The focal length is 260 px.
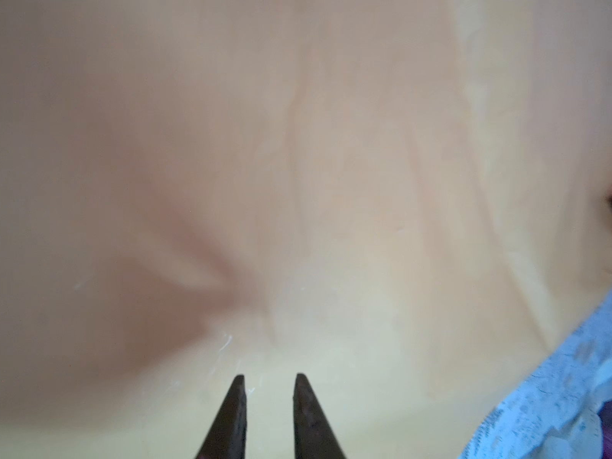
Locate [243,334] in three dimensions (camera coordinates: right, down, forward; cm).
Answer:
(-3.2, 4.9, 12.3)

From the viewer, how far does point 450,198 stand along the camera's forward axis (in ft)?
0.57

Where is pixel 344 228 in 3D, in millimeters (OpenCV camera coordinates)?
(19, 0, 138)

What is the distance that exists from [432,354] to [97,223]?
8.66 inches

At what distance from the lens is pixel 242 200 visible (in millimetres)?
110

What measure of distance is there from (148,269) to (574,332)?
46.5cm

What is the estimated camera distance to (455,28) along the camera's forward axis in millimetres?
151

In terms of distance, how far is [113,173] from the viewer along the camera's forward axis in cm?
8.4

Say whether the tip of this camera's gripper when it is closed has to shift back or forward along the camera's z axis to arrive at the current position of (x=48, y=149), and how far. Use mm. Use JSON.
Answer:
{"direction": "back", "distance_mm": 17}

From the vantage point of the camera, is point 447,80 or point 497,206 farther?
point 497,206

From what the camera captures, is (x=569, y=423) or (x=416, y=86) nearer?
(x=416, y=86)

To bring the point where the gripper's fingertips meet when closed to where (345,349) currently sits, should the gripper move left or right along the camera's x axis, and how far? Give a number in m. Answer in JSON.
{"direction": "right", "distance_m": 0.036}

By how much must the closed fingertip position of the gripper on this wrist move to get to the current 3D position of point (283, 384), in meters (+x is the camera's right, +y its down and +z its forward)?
(0.000, 0.027, 0.050)

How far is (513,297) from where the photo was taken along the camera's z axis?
0.24m

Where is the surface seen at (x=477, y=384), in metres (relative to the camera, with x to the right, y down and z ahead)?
(0.148, 0.128, 0.241)

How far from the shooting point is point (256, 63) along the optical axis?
0.10 meters

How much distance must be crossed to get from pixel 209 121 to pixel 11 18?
0.192 ft

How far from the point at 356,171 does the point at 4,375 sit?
0.529 feet

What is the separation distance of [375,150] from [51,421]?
0.18m

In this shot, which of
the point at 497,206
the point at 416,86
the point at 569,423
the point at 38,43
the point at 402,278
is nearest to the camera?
the point at 38,43

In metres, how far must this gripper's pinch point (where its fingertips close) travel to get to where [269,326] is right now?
0.04

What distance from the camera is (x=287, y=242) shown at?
0.12 meters

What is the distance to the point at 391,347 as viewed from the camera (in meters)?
0.17

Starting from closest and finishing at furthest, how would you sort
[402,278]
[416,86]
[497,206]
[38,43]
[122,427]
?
1. [38,43]
2. [122,427]
3. [416,86]
4. [402,278]
5. [497,206]

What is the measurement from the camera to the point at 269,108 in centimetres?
10.7

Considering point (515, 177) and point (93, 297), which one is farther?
point (515, 177)

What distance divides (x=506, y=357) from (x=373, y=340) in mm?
181
